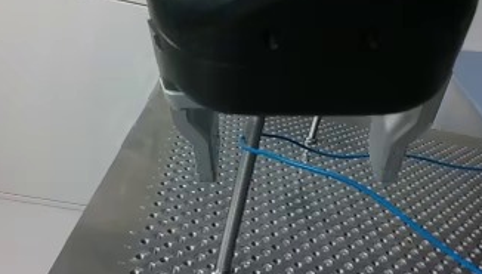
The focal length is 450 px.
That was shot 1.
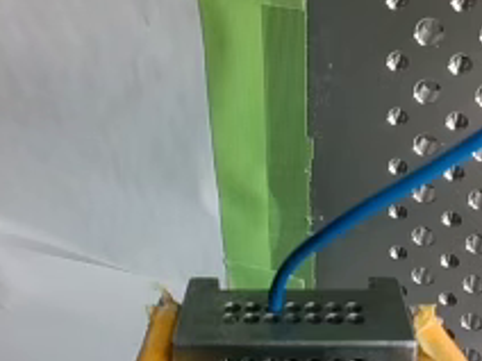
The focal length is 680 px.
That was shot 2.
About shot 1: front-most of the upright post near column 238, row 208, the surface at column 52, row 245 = the upright post near column 238, row 208
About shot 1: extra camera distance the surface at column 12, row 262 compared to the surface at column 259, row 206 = 0.75 m
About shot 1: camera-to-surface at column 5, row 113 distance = 1.34 m
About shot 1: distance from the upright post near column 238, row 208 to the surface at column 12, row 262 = 1.12 m
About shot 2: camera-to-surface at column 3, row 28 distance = 0.31 m
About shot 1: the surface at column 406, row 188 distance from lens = 0.59 m
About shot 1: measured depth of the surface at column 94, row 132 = 1.36 m
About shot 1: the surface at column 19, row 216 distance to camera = 1.41 m
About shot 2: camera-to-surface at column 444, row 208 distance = 0.25 m
